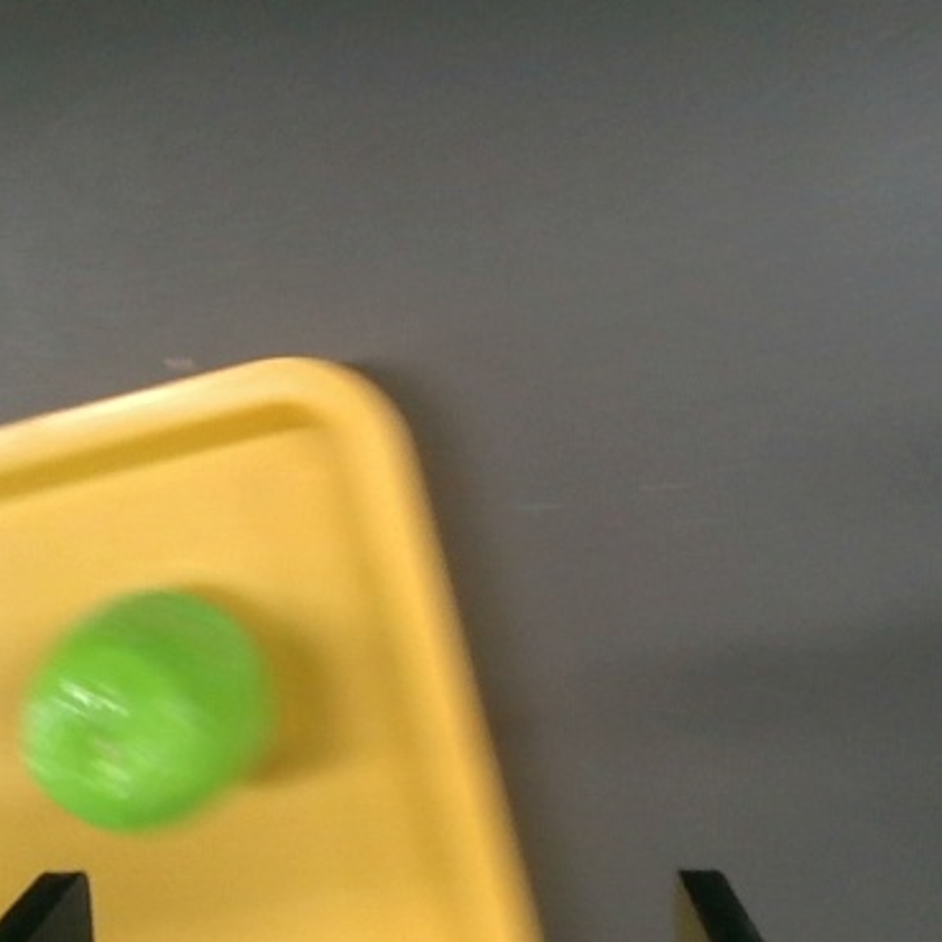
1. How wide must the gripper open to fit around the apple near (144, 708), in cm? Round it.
8 cm.
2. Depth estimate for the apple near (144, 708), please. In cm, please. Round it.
28 cm.
